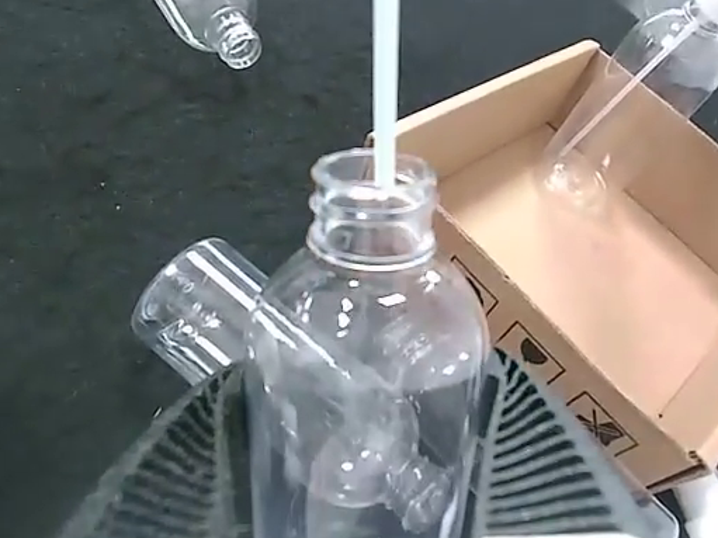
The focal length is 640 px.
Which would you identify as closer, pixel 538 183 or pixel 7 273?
pixel 7 273

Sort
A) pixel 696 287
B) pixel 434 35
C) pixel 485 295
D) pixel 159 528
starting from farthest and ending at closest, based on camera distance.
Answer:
pixel 434 35
pixel 696 287
pixel 485 295
pixel 159 528

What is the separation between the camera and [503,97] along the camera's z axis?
0.28 m

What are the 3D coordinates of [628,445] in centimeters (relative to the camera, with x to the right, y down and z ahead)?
(8.5, 5.6, 20.2)

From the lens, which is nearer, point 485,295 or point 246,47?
point 485,295

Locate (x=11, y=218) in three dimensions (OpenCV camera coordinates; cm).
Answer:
(-12.0, -1.7, 22.3)

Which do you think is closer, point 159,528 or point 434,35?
point 159,528

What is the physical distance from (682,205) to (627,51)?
0.09 meters

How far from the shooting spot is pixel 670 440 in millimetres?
190

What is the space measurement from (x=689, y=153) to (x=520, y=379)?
0.23 meters

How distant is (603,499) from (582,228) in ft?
0.76

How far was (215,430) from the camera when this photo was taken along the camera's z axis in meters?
0.10

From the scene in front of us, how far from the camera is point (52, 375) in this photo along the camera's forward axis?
0.20 m

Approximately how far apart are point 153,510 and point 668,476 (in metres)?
0.17

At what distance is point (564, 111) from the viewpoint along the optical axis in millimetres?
336

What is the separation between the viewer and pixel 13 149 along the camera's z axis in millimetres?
237

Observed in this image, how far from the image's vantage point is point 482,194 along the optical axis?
293 millimetres

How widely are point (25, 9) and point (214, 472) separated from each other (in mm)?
256

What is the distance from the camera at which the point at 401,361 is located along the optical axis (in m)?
0.10

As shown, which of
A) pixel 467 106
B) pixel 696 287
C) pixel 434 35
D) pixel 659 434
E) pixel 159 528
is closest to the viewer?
pixel 159 528

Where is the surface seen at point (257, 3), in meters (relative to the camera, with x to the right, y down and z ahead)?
(-0.050, -0.132, 0.317)

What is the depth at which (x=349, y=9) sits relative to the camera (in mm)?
335
